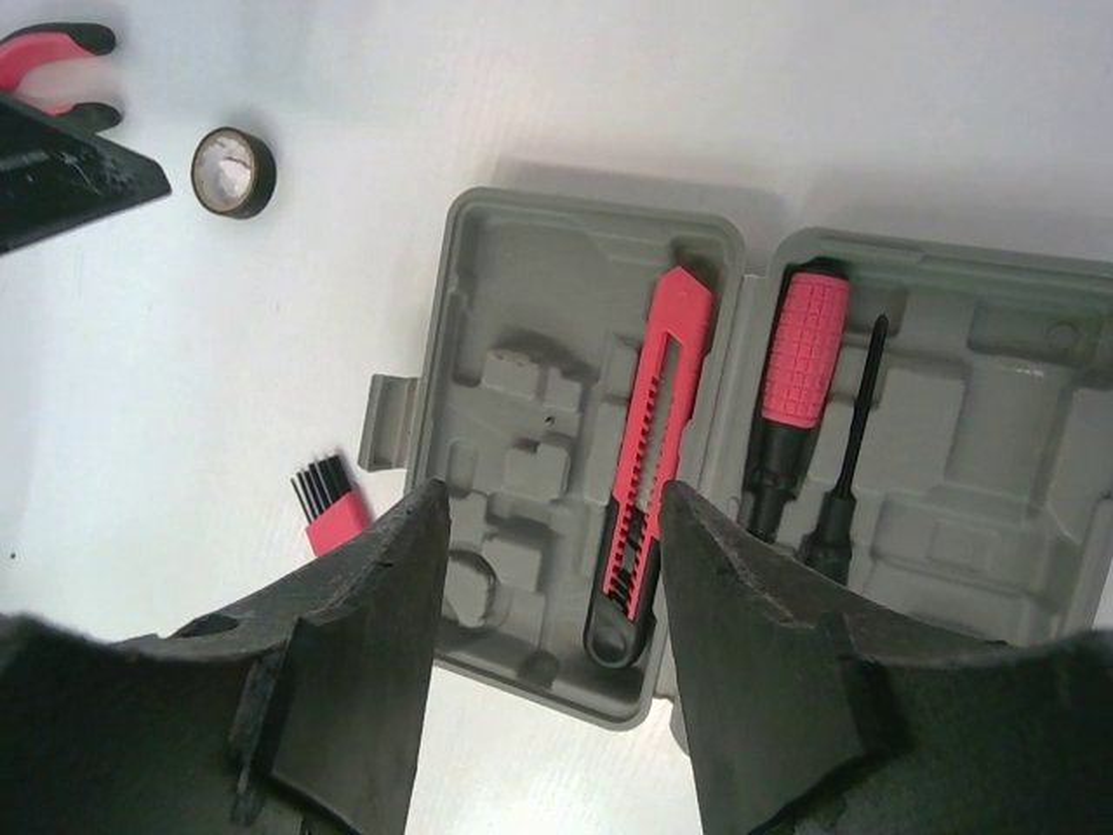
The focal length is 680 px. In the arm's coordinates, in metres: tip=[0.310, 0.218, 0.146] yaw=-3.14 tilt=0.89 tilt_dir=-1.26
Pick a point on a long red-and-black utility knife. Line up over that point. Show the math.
Long red-and-black utility knife: pixel (666, 381)
Spot straight below the gripper: (663, 443)
Gap right in the image: about 0.000 m
Gap up in the image: about 0.023 m
Image right, in the arm's axes = (cos(yaw), sin(yaw)) = (cos(-3.14), sin(-3.14)) = (-1.000, -0.002)
Image up, in the arm's axes = (-sin(yaw), cos(yaw)) = (0.002, -1.000)
Move = gap right * image right + gap up * image up = 0.000 * (-1.000, -0.002) + 0.023 * (0.002, -1.000) = (0.000, -0.023) m
Goal = tip + move = (0.310, 0.218) + (0.000, -0.023) = (0.310, 0.195) m
Length of the move = sqrt(0.000^2 + (-0.023)^2) = 0.023 m
Lined up already (within 0.02 m)? 0.023 >= 0.02, so no
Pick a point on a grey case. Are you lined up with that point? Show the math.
Grey case: pixel (983, 482)
Spot straight below the gripper: (663, 443)
Gap right in the image: about 0.110 m
Gap up in the image: about -0.010 m
Image right, in the arm's axes = (cos(yaw), sin(yaw)) = (cos(-3.14), sin(-3.14)) = (-1.000, -0.002)
Image up, in the arm's axes = (-sin(yaw), cos(yaw)) = (0.002, -1.000)
Move = gap right * image right + gap up * image up = 0.110 * (-1.000, -0.002) + (-0.010) * (0.002, -1.000) = (-0.110, 0.010) m
Goal = tip + move = (0.310, 0.218) + (-0.110, 0.010) = (0.200, 0.228) m
Length of the move = sqrt((-0.110)^2 + 0.010^2) = 0.110 m
Lined up (within 0.02 m)? 0.110 >= 0.02, so no
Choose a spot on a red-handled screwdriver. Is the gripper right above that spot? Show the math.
Red-handled screwdriver: pixel (802, 360)
Spot straight below the gripper: (663, 443)
Gap right in the image: about 0.050 m
Gap up in the image: about 0.031 m
Image right, in the arm's axes = (cos(yaw), sin(yaw)) = (cos(-3.14), sin(-3.14)) = (-1.000, -0.002)
Image up, in the arm's axes = (-sin(yaw), cos(yaw)) = (0.002, -1.000)
Move = gap right * image right + gap up * image up = 0.050 * (-1.000, -0.002) + 0.031 * (0.002, -1.000) = (-0.050, -0.031) m
Goal = tip + move = (0.310, 0.218) + (-0.050, -0.031) = (0.260, 0.187) m
Length of the move = sqrt((-0.050)^2 + (-0.031)^2) = 0.059 m
Lined up (within 0.02 m)? 0.059 >= 0.02, so no
